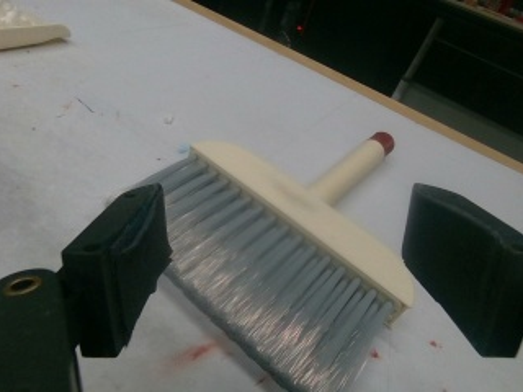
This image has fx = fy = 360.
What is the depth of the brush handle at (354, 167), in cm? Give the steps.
Real size ~ 2.1 cm
Edges: (345, 157), (363, 177)
Apparent size = sqrt((363 - 345)**2 + (177 - 157)**2) = 27 px
Depth = focal length * real size / apparent size = 360 * 2.1 / 27 = 28.0 cm
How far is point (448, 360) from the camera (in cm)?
19.2
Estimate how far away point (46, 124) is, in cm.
24.3
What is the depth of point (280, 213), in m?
0.206
